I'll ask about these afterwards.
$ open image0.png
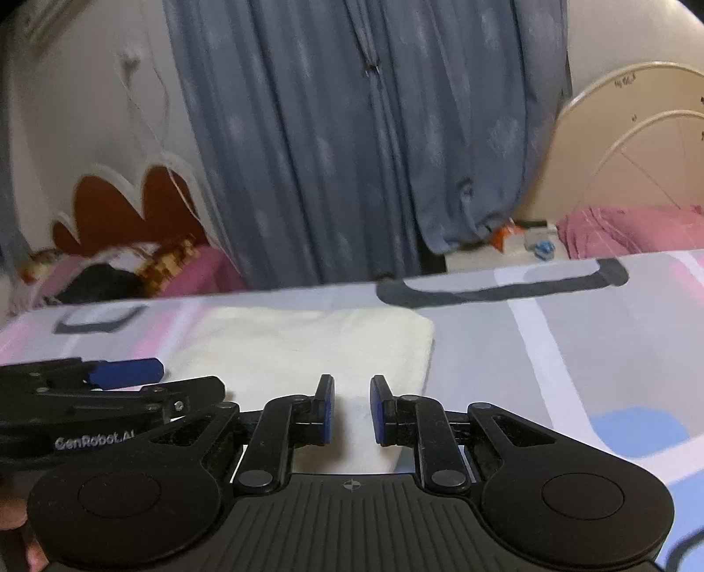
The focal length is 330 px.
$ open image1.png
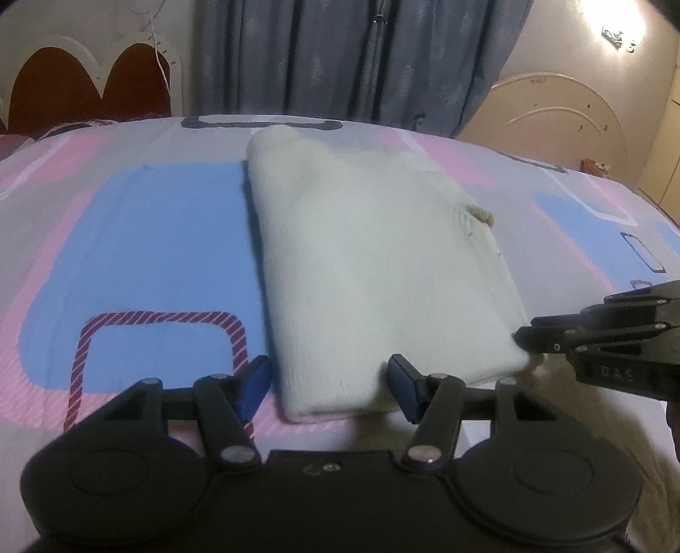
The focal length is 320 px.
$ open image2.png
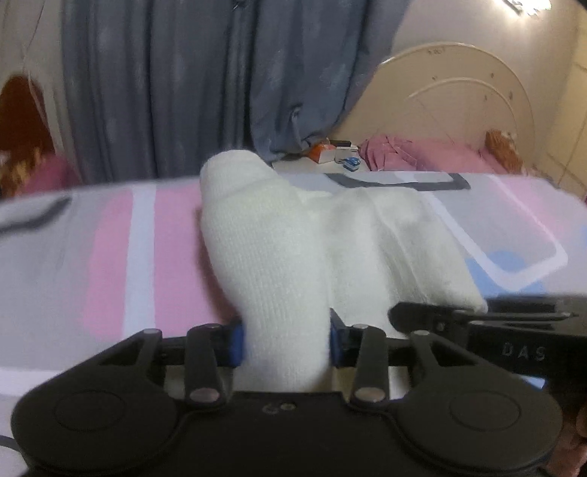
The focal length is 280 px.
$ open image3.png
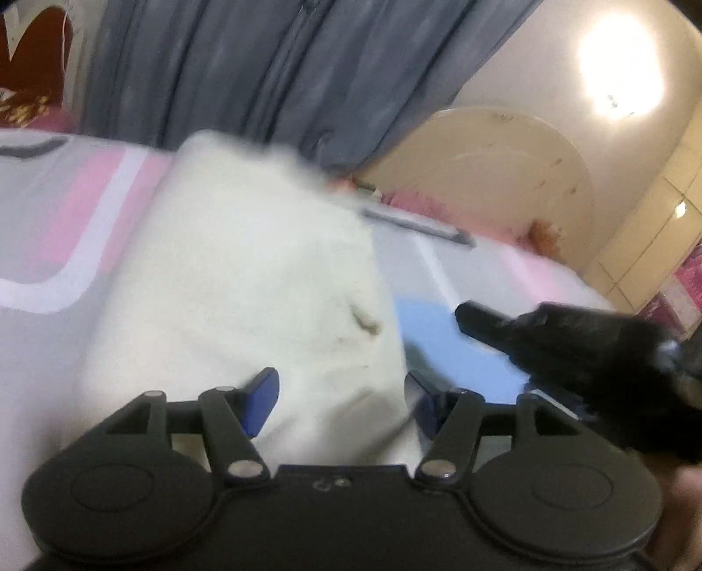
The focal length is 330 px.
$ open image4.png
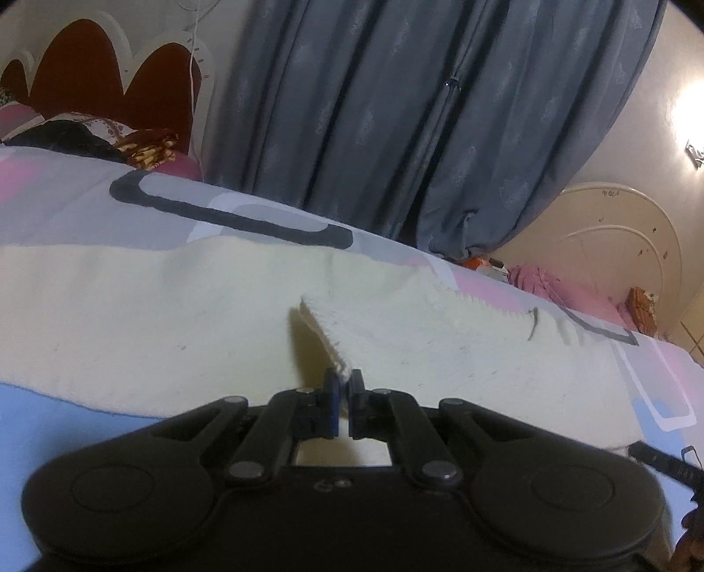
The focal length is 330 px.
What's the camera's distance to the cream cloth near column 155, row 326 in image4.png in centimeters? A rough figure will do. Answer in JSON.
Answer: {"estimate_cm": 17}
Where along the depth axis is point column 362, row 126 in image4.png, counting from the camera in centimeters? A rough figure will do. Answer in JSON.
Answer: {"estimate_cm": 99}
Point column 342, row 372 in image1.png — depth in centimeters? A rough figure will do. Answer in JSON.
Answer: {"estimate_cm": 14}
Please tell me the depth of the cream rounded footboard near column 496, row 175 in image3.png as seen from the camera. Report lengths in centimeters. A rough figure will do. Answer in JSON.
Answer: {"estimate_cm": 135}
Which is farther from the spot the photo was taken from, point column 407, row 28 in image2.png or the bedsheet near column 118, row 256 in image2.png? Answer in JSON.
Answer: {"estimate": "point column 407, row 28 in image2.png"}
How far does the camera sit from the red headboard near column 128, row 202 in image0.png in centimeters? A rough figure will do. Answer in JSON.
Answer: {"estimate_cm": 123}
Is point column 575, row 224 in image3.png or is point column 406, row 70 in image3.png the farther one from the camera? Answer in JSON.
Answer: {"estimate": "point column 575, row 224 in image3.png"}
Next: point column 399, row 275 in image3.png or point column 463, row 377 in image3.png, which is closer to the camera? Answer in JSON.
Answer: {"estimate": "point column 463, row 377 in image3.png"}
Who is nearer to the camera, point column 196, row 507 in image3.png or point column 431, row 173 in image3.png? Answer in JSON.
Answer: {"estimate": "point column 196, row 507 in image3.png"}
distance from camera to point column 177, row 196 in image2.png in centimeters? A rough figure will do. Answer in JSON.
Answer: {"estimate_cm": 27}
